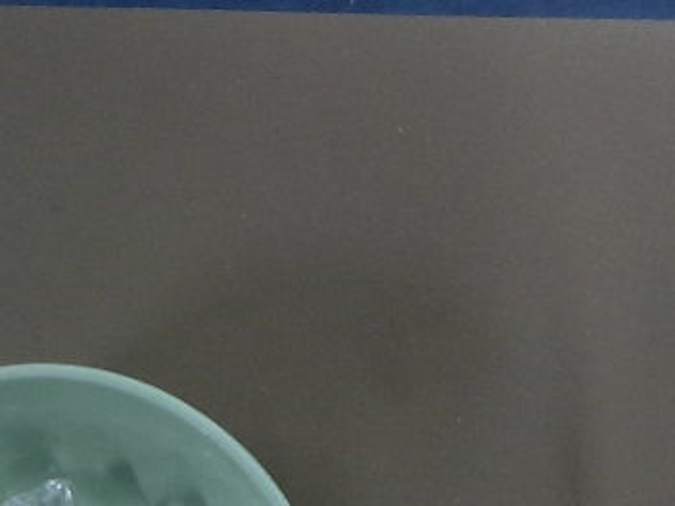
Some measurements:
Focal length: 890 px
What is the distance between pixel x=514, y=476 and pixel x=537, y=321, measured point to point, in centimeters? Roughly 4.3 cm.
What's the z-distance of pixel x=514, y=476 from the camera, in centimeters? Roughly 24.7 cm.
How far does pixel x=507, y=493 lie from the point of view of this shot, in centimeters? Roughly 24.7 cm.
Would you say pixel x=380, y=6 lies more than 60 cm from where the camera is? No.
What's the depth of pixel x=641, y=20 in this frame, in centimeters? Roughly 25.4 cm.
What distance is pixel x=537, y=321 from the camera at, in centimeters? Roughly 25.0 cm.
